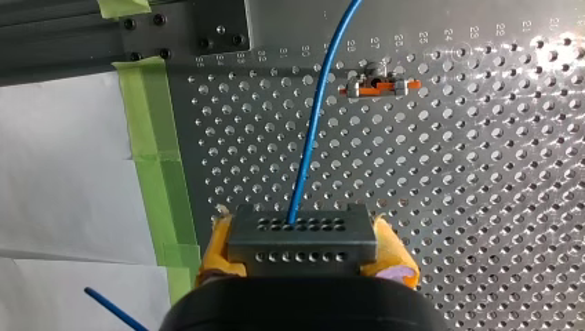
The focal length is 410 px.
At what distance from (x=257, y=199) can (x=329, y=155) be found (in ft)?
0.281

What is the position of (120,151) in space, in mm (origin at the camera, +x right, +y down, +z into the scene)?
(-177, -27, 425)

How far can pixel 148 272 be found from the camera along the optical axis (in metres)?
0.462

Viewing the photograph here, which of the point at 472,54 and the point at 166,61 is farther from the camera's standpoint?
the point at 166,61

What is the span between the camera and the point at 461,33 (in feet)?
1.127

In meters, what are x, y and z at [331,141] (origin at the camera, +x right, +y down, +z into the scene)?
(0.035, -0.034, 0.389)

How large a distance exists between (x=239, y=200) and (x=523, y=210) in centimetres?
26.5

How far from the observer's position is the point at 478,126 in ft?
1.186

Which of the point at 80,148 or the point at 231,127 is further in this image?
the point at 80,148

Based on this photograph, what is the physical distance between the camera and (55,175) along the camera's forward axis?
448mm

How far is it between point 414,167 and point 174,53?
24.6cm

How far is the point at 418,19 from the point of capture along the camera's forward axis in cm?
34.6

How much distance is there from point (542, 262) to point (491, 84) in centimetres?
17.3

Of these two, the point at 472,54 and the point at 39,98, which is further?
the point at 39,98

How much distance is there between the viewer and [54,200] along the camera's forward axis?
1.506 feet

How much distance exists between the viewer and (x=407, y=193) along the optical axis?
1.273 feet

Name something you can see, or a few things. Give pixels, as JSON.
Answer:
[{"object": "connector", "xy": [301, 232]}]

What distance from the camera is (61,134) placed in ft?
1.418
